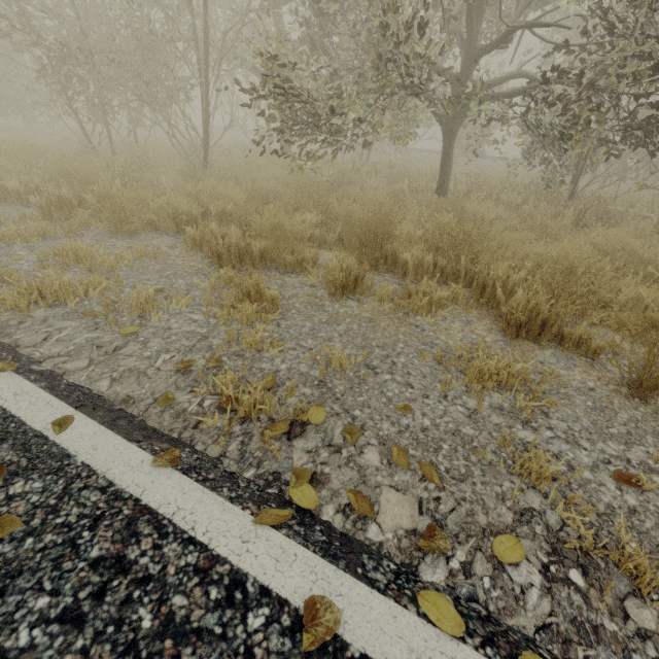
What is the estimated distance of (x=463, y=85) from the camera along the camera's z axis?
552 centimetres

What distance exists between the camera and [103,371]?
2.03 m

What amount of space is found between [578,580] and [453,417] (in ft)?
2.87

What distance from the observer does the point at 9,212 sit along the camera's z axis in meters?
4.79

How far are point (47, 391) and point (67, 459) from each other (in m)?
0.55

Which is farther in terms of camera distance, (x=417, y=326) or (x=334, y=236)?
(x=334, y=236)

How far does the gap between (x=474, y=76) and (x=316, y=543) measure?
784 inches

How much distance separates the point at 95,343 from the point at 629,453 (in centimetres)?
340

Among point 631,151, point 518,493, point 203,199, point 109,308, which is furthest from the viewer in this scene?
point 631,151

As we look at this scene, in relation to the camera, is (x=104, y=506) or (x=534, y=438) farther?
(x=534, y=438)

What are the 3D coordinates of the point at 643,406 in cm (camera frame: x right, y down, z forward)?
(214, 52, 224)

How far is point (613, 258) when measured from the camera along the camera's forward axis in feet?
14.9

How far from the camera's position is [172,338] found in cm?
246

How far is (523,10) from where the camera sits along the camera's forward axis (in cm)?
542

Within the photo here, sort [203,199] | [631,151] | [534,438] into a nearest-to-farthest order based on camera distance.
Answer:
[534,438]
[203,199]
[631,151]

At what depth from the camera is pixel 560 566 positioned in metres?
1.30

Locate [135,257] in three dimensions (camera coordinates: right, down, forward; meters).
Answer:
(-2.20, -0.81, 3.73)

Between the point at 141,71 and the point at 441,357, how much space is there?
972cm

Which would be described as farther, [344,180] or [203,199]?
[344,180]

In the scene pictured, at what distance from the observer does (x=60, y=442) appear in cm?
144

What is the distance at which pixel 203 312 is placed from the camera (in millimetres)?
2816

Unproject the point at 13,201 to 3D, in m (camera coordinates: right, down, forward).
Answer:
(-5.11, -2.08, 5.34)

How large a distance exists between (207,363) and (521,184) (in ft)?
35.4
